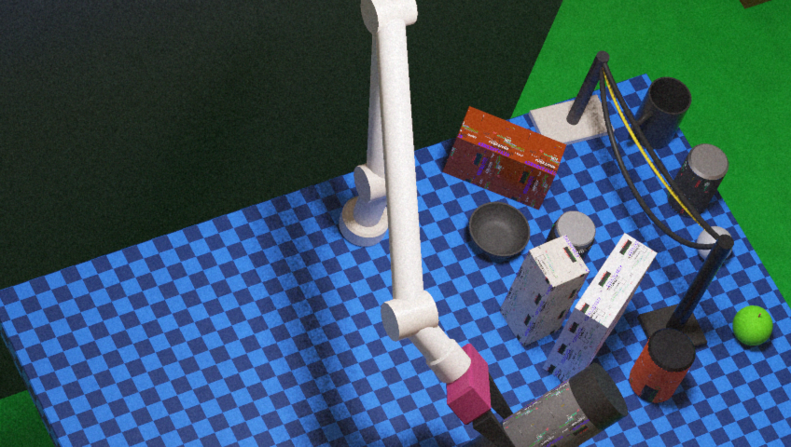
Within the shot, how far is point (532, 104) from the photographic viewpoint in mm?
5731

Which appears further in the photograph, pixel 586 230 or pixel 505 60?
pixel 505 60

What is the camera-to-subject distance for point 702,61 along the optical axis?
231.23 inches

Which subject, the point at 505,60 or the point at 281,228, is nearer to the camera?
the point at 281,228

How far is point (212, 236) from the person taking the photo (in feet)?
14.21

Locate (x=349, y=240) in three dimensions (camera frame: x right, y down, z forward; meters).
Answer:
(-0.070, 0.026, 4.371)

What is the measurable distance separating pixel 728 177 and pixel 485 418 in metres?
1.85

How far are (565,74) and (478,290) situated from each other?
1478 mm

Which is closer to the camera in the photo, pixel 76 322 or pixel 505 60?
pixel 76 322

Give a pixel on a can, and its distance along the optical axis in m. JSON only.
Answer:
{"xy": [700, 177], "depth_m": 4.428}

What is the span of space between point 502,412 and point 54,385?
2.125 feet

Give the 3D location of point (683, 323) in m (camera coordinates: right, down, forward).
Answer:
(0.437, 0.152, 4.364)

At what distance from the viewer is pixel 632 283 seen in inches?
165.82

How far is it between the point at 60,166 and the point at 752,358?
111.9cm

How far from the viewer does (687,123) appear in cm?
578.6

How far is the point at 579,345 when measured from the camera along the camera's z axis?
423.5cm

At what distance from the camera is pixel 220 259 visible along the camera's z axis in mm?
4314

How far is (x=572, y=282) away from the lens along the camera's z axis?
4215 mm
